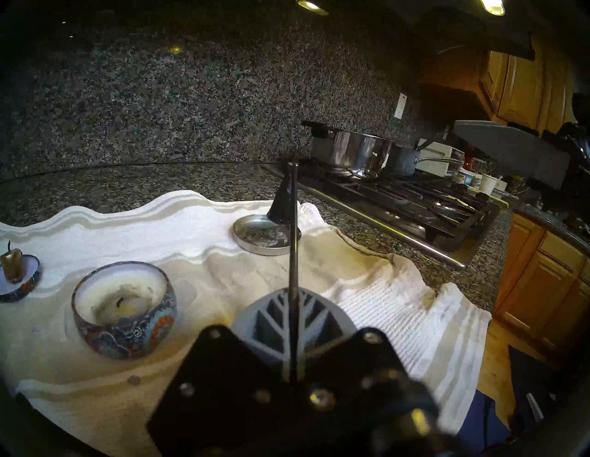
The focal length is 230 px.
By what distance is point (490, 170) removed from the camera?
1.369 meters

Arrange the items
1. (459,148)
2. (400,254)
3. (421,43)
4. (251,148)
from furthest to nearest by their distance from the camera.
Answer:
(459,148)
(421,43)
(251,148)
(400,254)

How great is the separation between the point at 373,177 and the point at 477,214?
10.21 inches

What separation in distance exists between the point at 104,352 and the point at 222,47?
0.593 meters

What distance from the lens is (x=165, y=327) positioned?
123mm

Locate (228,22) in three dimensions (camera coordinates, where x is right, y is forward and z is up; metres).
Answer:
(-0.147, 0.427, 0.460)

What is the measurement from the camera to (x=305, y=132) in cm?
71.4

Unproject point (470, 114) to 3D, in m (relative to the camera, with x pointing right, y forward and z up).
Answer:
(1.151, 1.258, 0.737)

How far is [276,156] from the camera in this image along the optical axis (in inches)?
26.98

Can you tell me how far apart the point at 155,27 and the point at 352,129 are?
71.2 centimetres

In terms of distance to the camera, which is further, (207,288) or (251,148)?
(251,148)

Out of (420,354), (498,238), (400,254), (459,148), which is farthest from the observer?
(459,148)

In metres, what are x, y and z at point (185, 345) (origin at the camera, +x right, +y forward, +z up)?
(-0.068, 0.131, -0.074)

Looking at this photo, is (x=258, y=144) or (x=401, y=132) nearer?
(x=258, y=144)

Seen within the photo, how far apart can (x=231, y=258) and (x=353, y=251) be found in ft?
0.495

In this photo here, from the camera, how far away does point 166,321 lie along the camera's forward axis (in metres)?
0.123

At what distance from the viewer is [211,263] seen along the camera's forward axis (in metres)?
0.206

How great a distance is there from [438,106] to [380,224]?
1.351m

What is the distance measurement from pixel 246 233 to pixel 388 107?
0.978 m

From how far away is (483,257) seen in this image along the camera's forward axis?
341 millimetres

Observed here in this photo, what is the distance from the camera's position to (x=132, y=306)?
0.413ft

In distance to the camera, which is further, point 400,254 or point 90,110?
point 90,110

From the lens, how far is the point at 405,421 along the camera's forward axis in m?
0.042
